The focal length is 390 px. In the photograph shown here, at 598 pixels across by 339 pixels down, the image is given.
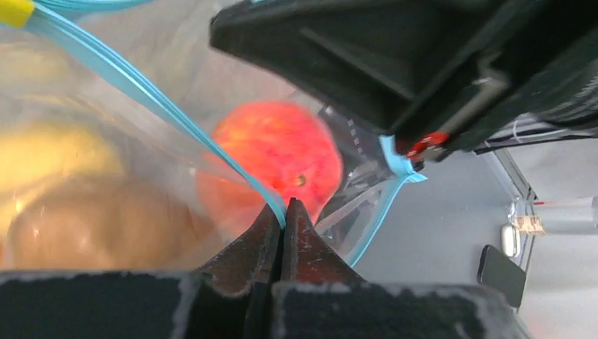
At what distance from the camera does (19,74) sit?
31.6cm

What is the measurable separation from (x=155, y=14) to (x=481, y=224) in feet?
2.069

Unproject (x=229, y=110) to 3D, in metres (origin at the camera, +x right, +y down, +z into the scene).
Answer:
(-0.076, -0.066, 0.429)

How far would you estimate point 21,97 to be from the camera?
12.42 inches

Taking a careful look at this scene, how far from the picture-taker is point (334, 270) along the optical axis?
8.1 cm

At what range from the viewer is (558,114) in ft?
0.438

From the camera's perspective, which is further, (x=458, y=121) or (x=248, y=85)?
(x=248, y=85)

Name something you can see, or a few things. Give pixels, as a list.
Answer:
- red fruit (277, 151)
- teal zipper (149, 95)

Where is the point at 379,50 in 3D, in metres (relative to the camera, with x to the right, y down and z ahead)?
(0.029, -0.043, 0.138)

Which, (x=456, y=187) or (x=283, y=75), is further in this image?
(x=456, y=187)

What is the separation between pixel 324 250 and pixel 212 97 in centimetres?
35.4

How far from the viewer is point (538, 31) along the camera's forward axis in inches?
4.23

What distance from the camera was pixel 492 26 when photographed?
0.106m

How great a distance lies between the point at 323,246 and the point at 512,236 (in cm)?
76.2

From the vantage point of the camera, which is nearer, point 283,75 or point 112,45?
point 283,75

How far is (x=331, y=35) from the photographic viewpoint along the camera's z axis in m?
0.135

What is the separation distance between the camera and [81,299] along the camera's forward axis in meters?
0.033

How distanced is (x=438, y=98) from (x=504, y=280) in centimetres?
69.7
